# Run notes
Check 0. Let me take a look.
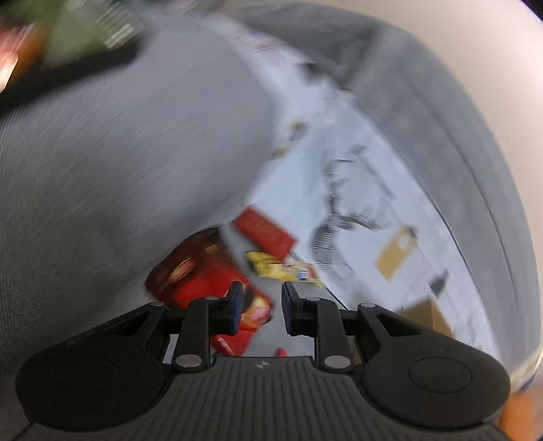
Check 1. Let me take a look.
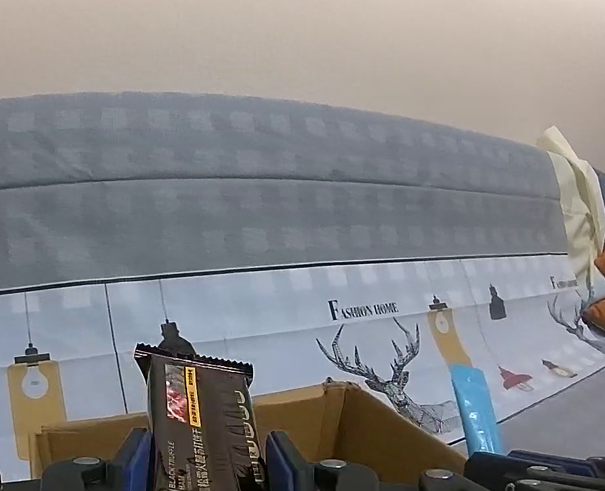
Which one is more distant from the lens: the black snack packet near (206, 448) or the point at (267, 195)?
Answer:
point at (267, 195)
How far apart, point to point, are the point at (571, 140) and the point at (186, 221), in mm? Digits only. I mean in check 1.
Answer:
1294
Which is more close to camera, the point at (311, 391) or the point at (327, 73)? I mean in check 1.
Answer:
point at (311, 391)
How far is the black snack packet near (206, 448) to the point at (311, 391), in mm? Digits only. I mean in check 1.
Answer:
301
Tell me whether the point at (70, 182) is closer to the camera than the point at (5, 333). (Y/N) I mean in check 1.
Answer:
N
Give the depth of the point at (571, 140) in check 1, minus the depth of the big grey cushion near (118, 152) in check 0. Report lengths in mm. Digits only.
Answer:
1277
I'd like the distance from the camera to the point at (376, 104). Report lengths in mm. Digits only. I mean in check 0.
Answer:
420
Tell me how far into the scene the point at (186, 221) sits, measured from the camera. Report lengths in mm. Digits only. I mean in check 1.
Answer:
616
